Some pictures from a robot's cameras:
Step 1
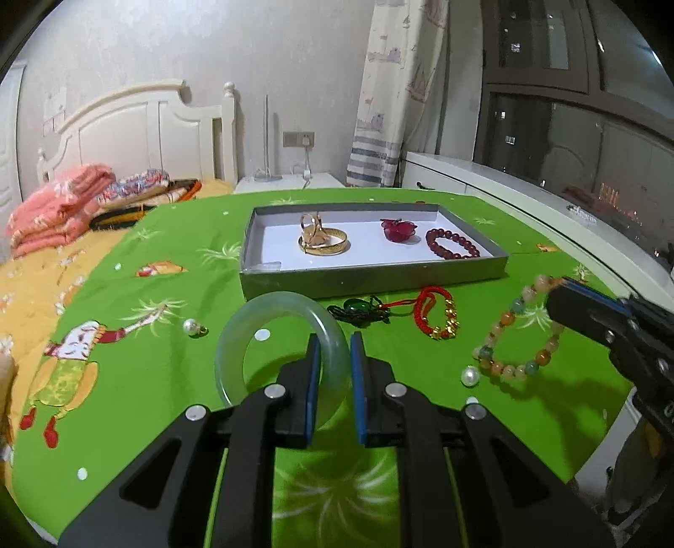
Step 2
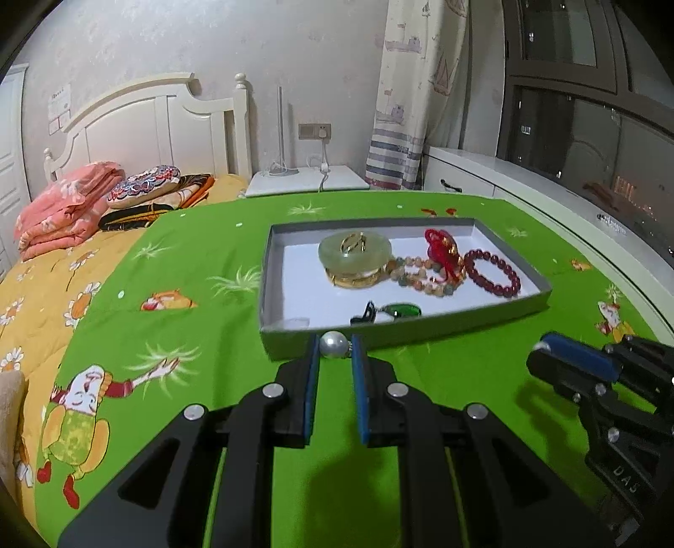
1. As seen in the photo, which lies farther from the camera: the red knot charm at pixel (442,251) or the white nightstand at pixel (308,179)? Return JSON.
{"answer": "white nightstand"}
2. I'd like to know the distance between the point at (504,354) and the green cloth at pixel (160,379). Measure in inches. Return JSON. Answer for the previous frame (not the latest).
{"answer_in": 10.5}
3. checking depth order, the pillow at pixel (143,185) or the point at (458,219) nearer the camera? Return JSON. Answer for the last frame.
{"answer": "point at (458,219)"}
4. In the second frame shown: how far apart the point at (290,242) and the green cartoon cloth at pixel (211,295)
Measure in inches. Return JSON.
{"answer_in": 4.6}
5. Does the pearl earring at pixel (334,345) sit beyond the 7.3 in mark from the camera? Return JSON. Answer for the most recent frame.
{"answer": false}
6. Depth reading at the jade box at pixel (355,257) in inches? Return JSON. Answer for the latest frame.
{"answer_in": 9.6}
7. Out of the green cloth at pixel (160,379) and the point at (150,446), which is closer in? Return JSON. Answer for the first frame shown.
{"answer": "point at (150,446)"}
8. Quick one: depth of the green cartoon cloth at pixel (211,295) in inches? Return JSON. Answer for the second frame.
{"answer_in": 9.4}
